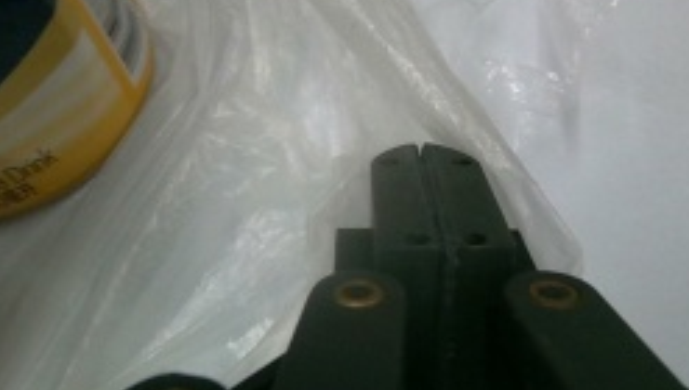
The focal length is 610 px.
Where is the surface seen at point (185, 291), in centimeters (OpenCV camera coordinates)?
(-2.5, 1.5, 9.7)

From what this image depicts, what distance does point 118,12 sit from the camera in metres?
0.111

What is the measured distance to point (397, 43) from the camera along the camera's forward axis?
0.401 feet

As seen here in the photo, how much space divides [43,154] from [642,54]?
13.0 centimetres

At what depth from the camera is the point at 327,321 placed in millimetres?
67

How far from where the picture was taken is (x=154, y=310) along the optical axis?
0.096 metres

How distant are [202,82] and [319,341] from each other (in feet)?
0.235

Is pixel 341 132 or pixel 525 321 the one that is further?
pixel 341 132

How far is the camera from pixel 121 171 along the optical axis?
10.5 centimetres

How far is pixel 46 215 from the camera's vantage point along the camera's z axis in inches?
4.69

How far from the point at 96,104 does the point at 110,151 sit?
11 mm

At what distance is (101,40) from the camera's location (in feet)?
0.345

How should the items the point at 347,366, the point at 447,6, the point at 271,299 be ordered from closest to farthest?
the point at 347,366 → the point at 271,299 → the point at 447,6

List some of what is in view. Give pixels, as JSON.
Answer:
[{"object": "clear bag", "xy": [232, 146]}]

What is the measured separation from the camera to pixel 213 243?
100 millimetres

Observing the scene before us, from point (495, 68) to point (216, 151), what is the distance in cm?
5.9

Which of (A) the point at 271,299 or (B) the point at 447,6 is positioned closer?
(A) the point at 271,299

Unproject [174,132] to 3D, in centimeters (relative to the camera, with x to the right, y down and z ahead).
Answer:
(-3.1, -1.1, 11.0)
